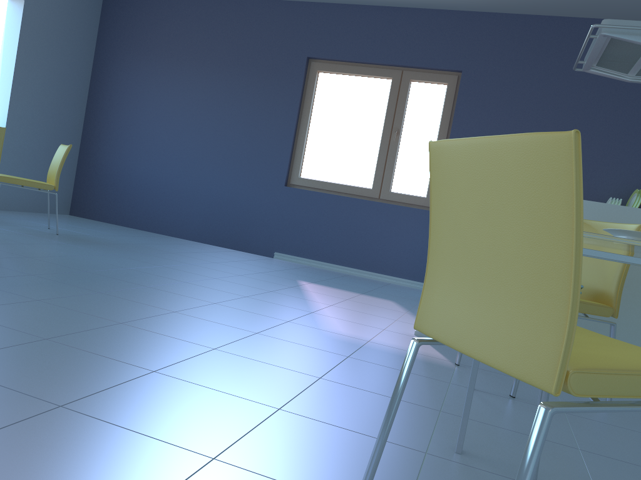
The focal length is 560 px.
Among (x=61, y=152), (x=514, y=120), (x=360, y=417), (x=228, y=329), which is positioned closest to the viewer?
(x=360, y=417)

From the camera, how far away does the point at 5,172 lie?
5.30 m

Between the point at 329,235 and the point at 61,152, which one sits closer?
the point at 61,152

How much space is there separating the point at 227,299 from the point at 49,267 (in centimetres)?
94

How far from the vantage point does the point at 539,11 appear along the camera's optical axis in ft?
15.2

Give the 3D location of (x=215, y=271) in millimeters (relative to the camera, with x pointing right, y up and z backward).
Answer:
(-718, -216, -3800)

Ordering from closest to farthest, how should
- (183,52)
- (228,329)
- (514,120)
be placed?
(228,329) < (514,120) < (183,52)

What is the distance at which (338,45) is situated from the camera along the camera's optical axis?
5.25 metres

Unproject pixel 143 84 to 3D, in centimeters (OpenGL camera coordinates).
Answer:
(-188, 165, -590)

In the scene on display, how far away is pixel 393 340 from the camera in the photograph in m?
2.58

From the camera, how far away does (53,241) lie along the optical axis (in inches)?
151

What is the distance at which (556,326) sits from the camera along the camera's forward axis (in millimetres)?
795

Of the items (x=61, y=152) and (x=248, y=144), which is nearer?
(x=61, y=152)

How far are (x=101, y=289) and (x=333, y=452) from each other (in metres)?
1.69

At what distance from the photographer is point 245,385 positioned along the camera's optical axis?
1.60 meters

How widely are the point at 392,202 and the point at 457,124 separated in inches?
35.3

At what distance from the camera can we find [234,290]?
10.4 ft

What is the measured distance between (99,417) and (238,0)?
5179 millimetres

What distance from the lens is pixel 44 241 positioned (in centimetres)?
377

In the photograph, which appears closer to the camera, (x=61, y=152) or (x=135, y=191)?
(x=61, y=152)

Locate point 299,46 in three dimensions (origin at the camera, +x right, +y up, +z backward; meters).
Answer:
(-0.20, 1.87, -5.37)

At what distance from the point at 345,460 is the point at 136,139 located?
17.6 ft

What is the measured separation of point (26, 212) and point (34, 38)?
170cm
